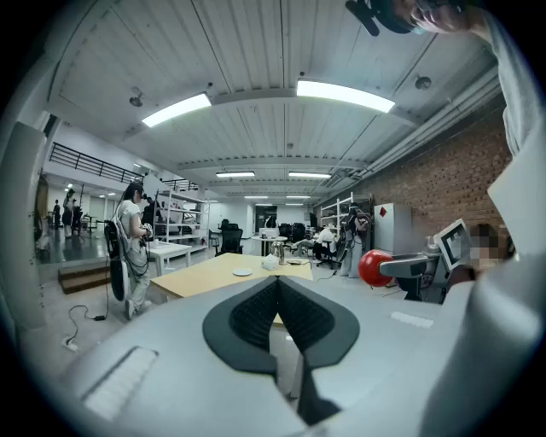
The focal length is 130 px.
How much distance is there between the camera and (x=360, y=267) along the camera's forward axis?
0.232 m

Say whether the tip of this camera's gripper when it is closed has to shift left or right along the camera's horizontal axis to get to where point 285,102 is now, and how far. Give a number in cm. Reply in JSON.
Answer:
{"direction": "right", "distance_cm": 14.0}

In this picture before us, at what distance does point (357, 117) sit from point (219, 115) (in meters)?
2.284

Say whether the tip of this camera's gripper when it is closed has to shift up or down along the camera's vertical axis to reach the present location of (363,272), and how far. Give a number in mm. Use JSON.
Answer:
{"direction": "down", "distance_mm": 62}

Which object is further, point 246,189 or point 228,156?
point 246,189

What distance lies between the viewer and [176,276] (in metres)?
0.731

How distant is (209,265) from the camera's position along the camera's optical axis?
1049 mm

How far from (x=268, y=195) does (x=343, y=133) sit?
3.524 metres

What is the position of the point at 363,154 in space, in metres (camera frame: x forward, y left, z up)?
(2.685, -2.235, 1.564)

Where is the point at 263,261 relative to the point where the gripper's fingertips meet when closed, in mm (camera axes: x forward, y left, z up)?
(995, 103, -349)

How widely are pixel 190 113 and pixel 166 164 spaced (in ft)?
8.331

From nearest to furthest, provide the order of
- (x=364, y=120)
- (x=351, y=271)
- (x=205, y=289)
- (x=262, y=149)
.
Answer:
(x=205, y=289) < (x=364, y=120) < (x=351, y=271) < (x=262, y=149)

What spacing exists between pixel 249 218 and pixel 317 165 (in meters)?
3.403

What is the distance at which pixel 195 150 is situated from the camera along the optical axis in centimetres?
276.0

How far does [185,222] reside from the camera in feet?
12.377

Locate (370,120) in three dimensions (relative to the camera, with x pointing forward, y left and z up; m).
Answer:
(1.598, -1.657, 1.639)

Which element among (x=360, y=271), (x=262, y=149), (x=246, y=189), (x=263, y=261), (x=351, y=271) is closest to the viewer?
(x=360, y=271)

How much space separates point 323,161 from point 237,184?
328.8cm

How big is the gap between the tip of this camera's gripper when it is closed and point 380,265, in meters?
0.206

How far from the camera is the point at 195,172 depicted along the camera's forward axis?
408.6cm

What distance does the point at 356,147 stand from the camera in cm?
245.4

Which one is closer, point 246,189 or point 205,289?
point 205,289

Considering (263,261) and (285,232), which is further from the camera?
(285,232)

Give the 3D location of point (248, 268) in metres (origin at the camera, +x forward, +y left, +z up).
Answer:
(1.056, 0.217, -0.450)

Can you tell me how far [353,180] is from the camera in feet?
12.902

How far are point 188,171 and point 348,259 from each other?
17.879ft

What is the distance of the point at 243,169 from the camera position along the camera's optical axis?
4.031m
